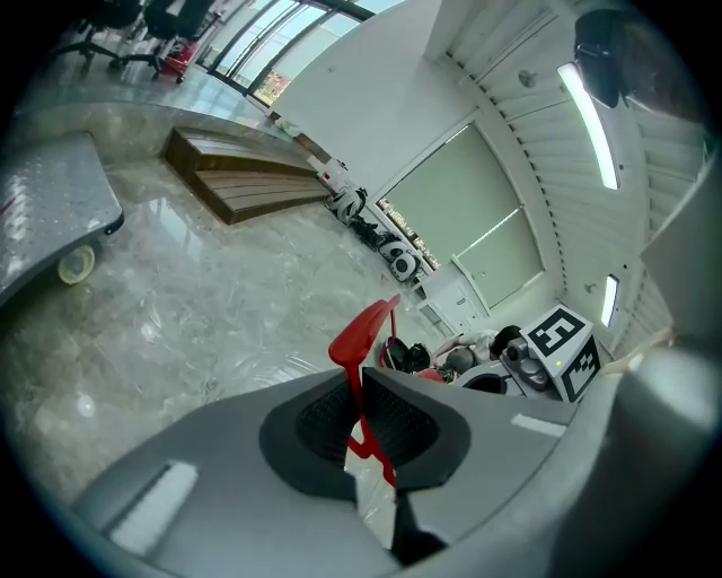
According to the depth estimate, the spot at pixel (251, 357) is 0.48 metres from the camera.
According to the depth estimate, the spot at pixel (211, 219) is 0.62 metres from the camera.
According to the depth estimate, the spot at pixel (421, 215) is 2.70 metres from the camera.
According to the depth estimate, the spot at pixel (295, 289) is 0.81 metres from the camera.
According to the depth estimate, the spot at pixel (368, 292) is 1.38 metres from the camera.
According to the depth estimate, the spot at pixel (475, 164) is 2.10 metres from the camera.
